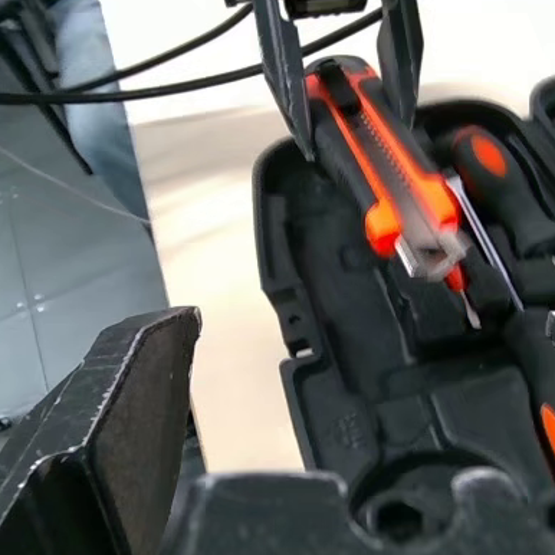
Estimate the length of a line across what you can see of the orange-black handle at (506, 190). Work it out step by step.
Physical span ≈ 2.5 cm
Edges: (481, 208), (525, 177)
Span in the image = √((525 − 481)² + (208 − 177)²) = 54 px
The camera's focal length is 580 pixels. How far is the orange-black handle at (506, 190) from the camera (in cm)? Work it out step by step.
Distance = focal length × physical span / span in the image = 580 × 2.5 / 54 = 26.9 cm
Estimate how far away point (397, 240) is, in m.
0.202
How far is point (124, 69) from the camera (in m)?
0.392
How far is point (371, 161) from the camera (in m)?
0.215
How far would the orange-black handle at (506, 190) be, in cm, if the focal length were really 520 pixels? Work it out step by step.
Distance = focal length × physical span / span in the image = 520 × 2.5 / 54 = 24.1 cm
